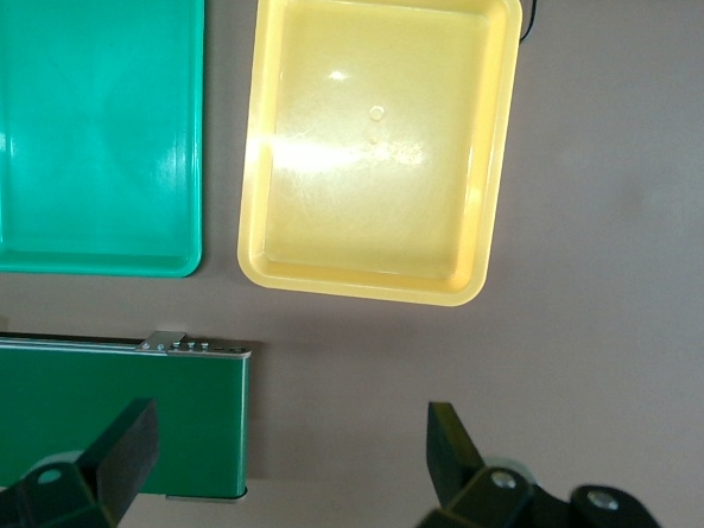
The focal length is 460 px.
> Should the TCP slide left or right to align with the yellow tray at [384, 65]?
right
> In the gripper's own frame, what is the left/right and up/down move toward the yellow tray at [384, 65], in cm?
7.5 to the right and 21.2 up
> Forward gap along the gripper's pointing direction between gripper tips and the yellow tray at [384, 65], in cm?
35.1
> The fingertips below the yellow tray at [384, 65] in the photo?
yes
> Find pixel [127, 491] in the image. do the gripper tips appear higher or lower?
higher
